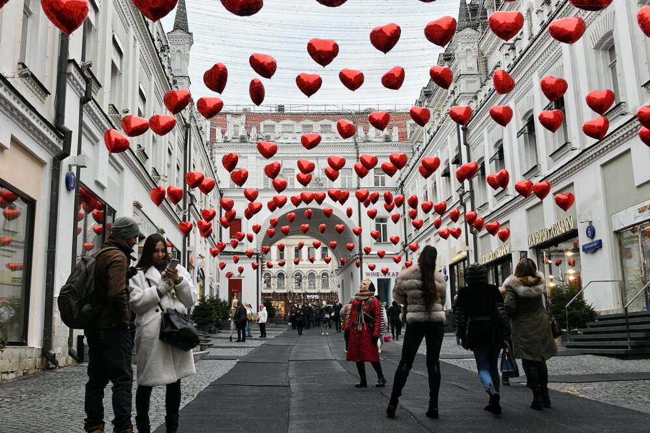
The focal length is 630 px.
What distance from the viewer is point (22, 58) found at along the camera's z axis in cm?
1116

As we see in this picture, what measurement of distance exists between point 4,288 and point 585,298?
14.8 m

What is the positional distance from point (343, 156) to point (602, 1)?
132 feet

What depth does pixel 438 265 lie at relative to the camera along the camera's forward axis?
118 feet

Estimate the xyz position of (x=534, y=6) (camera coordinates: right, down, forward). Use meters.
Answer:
(7.37, -7.37, 22.14)

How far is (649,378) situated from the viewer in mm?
9560

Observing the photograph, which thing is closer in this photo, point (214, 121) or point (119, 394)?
point (119, 394)

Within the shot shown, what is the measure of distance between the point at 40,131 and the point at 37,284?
2.85 meters

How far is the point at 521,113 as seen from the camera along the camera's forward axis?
23.3 meters

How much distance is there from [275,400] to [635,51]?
1293 centimetres

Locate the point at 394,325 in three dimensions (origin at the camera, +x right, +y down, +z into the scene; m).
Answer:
(2.81, 4.47, 25.65)

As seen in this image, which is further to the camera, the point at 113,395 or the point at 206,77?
the point at 206,77

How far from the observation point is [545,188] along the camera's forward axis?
17.6 meters

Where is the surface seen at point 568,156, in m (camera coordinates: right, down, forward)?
(7.52, -1.86, 19.58)

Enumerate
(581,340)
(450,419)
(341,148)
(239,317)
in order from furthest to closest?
1. (341,148)
2. (239,317)
3. (581,340)
4. (450,419)

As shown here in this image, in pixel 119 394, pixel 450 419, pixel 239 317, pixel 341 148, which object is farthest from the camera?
pixel 341 148

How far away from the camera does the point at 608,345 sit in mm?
13605

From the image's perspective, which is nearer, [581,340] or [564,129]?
[581,340]

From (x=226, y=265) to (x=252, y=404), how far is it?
137ft

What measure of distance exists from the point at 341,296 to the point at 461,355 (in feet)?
151

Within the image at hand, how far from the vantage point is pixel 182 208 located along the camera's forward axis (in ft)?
101

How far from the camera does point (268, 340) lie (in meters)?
25.5

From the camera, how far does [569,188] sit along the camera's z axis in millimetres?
19572
